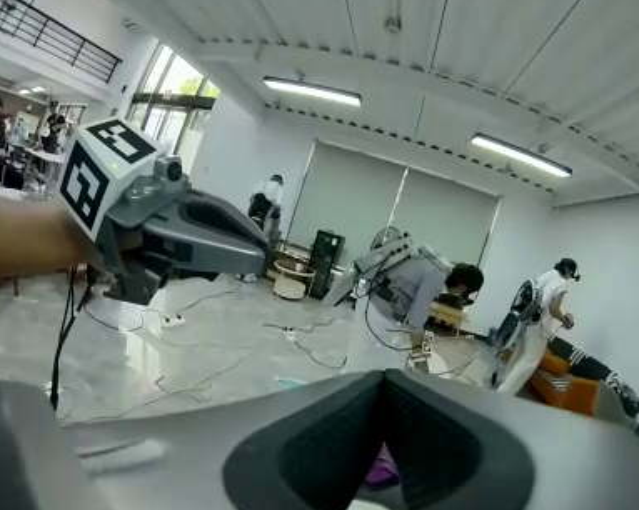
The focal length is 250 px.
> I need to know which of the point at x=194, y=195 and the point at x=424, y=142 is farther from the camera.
The point at x=424, y=142
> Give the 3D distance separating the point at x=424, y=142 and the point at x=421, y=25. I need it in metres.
2.49 metres
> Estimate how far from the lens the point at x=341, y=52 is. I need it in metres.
2.20 metres
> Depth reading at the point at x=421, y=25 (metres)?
1.42 metres
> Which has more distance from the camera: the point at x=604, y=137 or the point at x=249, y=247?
The point at x=604, y=137
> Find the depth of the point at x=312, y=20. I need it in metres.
1.83 metres
